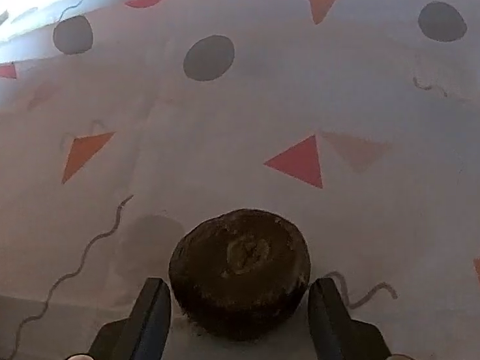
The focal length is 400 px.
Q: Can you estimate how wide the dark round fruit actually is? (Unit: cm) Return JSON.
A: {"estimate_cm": 4.3}
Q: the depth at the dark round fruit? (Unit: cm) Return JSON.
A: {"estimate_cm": 11.7}
